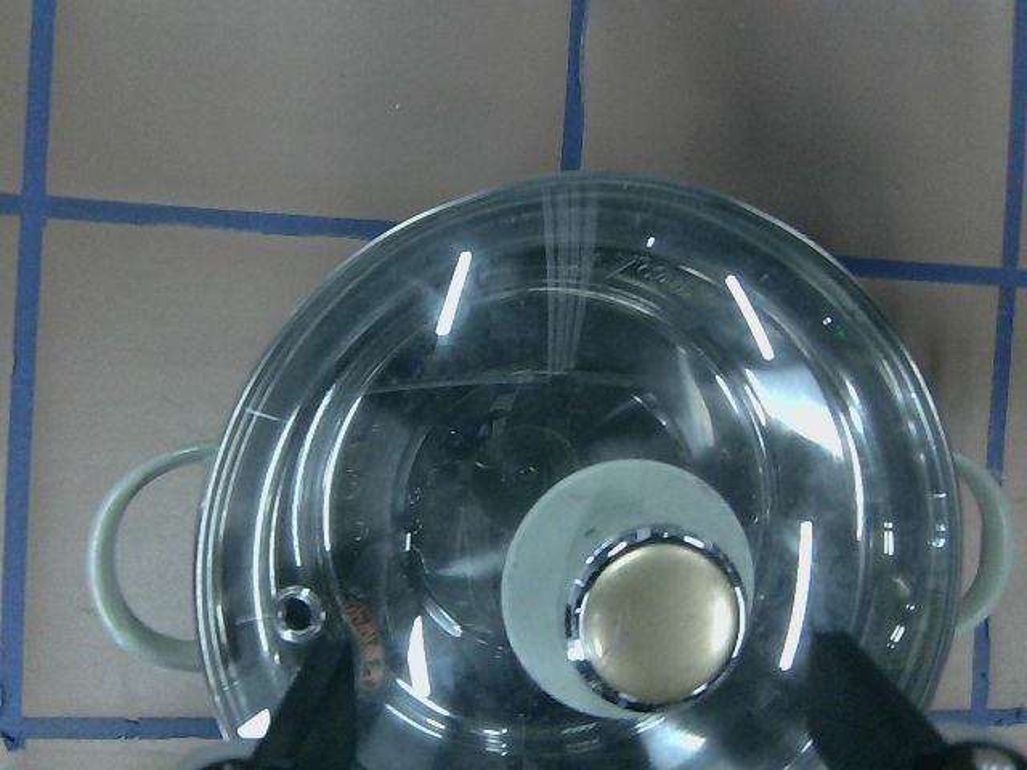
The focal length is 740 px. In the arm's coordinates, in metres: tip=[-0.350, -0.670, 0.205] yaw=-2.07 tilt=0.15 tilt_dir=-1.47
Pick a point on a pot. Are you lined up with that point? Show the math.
Pot: at (586, 528)
Spot straight below the gripper: (569, 643)
Error right in the picture: about 0.007 m
Error up in the picture: about 0.022 m
Picture right, in the arm's axes = (cos(yaw), sin(yaw)) = (cos(-2.07), sin(-2.07)) = (-0.479, -0.878)
Picture up, in the arm's axes = (-sin(yaw), cos(yaw)) = (0.878, -0.479)
Move = error right * picture right + error up * picture up = 0.007 * (-0.479, -0.878) + 0.022 * (0.878, -0.479) = (0.016, -0.017) m
Goal = tip + move = (-0.350, -0.670) + (0.016, -0.017) = (-0.334, -0.687) m
Distance to move = sqrt(0.016^2 + (-0.017)^2) = 0.023 m
Lined up (within 0.02 m)? 0.023 >= 0.02, so no
